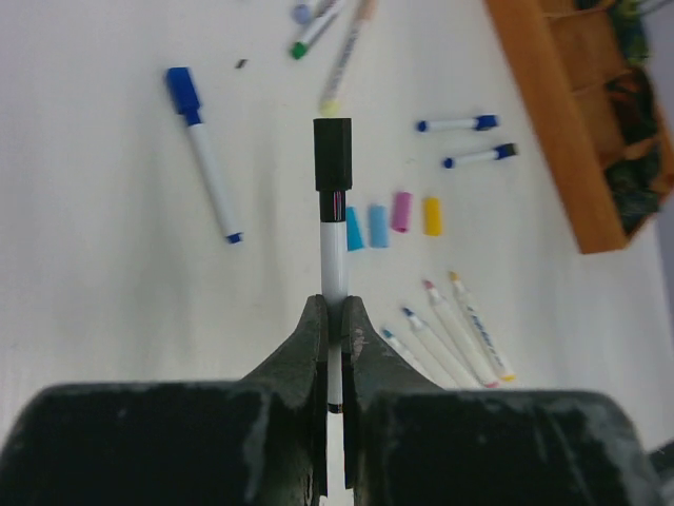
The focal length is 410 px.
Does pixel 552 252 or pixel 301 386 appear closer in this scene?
pixel 301 386

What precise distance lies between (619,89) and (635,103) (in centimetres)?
2.5

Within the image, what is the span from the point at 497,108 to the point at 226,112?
296mm

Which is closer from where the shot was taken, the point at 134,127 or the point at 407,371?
the point at 407,371

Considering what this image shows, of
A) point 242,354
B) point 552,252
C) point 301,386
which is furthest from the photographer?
point 552,252

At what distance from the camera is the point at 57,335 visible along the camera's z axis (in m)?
0.189

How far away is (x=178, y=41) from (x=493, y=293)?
1.030 ft

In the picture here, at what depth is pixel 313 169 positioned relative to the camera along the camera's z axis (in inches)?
11.16

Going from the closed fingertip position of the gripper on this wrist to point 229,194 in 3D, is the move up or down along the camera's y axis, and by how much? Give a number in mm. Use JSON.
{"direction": "up", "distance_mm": 54}

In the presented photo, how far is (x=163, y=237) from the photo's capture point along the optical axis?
22.2 centimetres

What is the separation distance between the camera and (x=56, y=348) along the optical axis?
0.617 feet

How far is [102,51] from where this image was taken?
0.219 meters

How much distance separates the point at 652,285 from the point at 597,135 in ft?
0.824

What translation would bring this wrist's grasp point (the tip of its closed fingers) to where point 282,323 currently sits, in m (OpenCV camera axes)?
(-0.035, 0.024, 0.104)

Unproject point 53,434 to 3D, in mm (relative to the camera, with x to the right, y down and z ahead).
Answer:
(-23, 14, 32)

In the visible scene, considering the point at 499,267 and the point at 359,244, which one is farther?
the point at 499,267

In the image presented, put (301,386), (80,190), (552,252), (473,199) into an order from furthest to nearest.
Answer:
(552,252) → (473,199) → (80,190) → (301,386)

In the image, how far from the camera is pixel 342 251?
0.141m

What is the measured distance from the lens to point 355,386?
0.242ft

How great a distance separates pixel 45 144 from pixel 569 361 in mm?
474

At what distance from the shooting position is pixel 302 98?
11.36 inches

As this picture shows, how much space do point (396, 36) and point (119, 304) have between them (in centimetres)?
30.5

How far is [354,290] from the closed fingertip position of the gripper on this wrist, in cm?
13.8

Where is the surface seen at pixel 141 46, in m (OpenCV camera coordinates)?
(-0.115, -0.117, 0.231)

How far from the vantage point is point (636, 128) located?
458 millimetres

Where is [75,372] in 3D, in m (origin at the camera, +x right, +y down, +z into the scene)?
(-0.126, 0.056, 0.191)

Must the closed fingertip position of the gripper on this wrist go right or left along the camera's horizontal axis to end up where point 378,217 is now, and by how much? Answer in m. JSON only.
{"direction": "right", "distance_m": 0.028}
